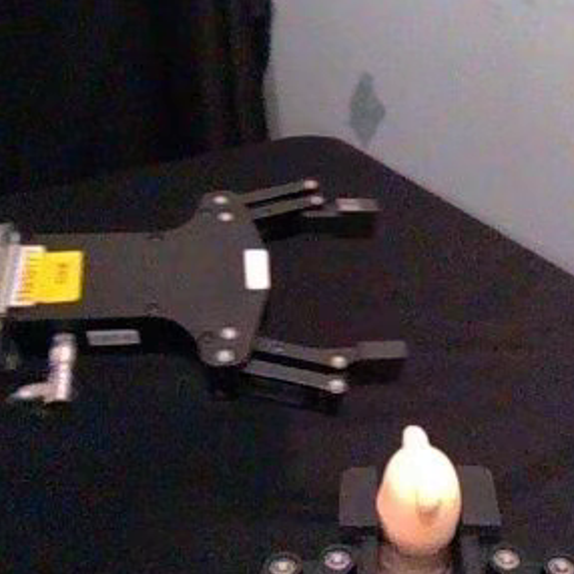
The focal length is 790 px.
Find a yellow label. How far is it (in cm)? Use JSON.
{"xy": [45, 277], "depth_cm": 29.7}
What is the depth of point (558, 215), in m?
0.576
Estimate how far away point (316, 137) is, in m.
0.830
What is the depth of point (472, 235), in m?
0.626
